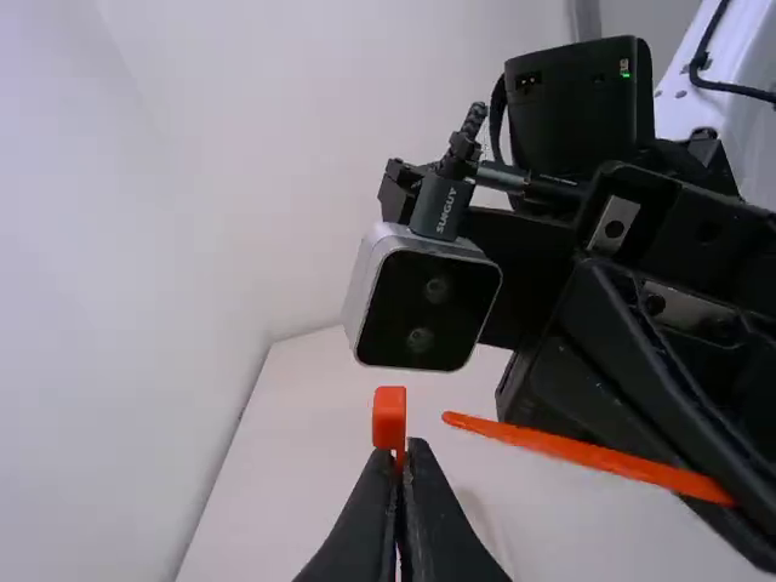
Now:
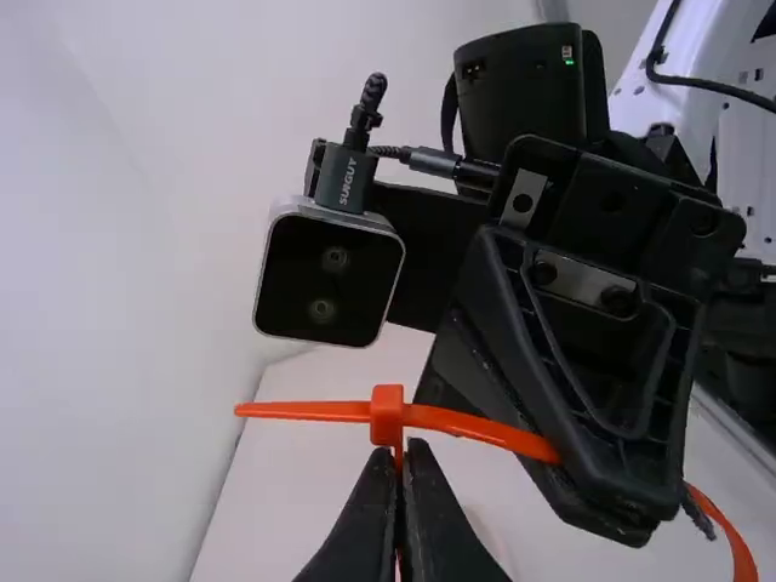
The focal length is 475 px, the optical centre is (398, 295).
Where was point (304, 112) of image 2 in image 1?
[319, 97]
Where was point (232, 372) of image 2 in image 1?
[237, 351]
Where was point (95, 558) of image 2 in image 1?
[106, 518]
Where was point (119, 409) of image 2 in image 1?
[130, 379]
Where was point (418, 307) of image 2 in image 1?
moved
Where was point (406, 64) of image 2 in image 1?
[422, 54]
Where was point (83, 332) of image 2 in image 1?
[98, 303]
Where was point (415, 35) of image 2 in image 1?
[432, 25]
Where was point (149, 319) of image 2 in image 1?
[160, 294]
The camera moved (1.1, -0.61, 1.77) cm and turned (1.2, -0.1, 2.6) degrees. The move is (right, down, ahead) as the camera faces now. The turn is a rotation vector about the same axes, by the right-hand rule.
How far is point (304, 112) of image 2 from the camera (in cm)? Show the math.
In image 1: (319, 97)
Lens distortion: small
Corrected for the turn = (319, 97) rotated by (-1.2, 0.1, -2.6) degrees = (312, 112)
Disparity in x = 312 − 304 = 8 px, too small to triangulate
Depth by eye ≈ 87.6 cm
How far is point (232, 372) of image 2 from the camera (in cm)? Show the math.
In image 1: (237, 351)
Lens distortion: small
Corrected for the turn = (237, 351) rotated by (-1.2, 0.1, -2.6) degrees = (240, 368)
Disparity in x = 240 − 232 = 8 px, too small to triangulate
Depth by eye ≈ 95.6 cm
